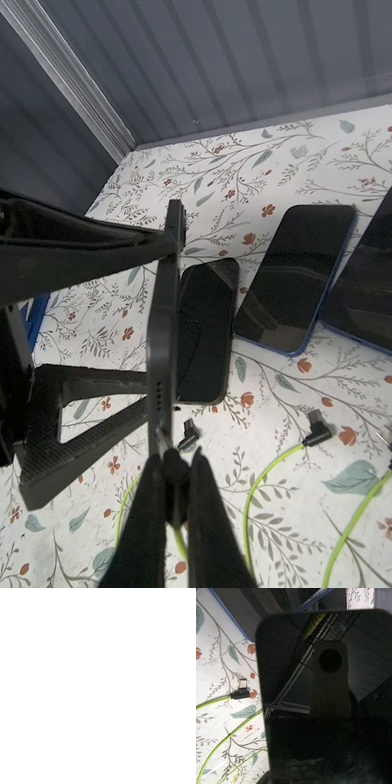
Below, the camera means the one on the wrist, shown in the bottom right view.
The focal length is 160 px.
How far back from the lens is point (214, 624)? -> 0.165 m
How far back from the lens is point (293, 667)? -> 0.075 m
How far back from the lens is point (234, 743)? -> 0.232 m
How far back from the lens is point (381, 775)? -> 0.074 m
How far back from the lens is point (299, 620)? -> 0.071 m
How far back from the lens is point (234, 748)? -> 0.237 m
